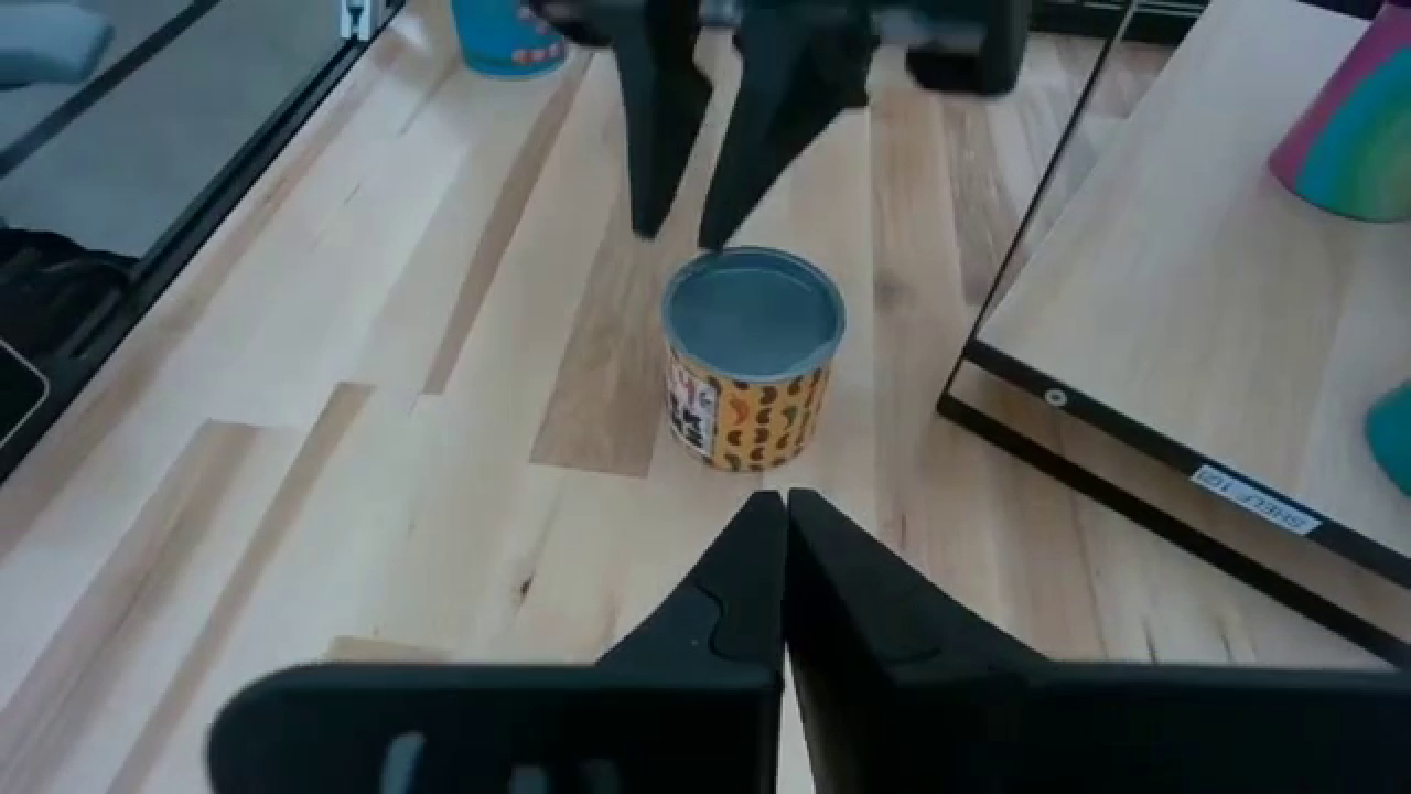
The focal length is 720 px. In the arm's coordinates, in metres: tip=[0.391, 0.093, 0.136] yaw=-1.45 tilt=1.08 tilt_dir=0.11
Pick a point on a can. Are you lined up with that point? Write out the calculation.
Can: pixel (757, 351)
Spot straight below the gripper: (738, 775)
Error right in the picture ≈ 0.006 m
Error up in the picture ≈ 0.115 m
Picture right, in the arm's axes = (cos(yaw), sin(yaw)) = (cos(-1.45), sin(-1.45)) = (0.121, -0.993)
Picture up, in the arm's axes = (-sin(yaw), cos(yaw)) = (0.993, 0.121)
Move = error right × picture right + error up × picture up = 0.006 × (0.121, -0.993) + 0.115 × (0.993, 0.121) = (0.115, 0.008) m
New position = tip + move = (0.391, 0.093) + (0.115, 0.008) = (0.506, 0.101) m
Length of the move = √(0.115² + 0.008²) = 0.115 m
Lined up (within 0.02 m)? 0.115 ≥ 0.02, so no
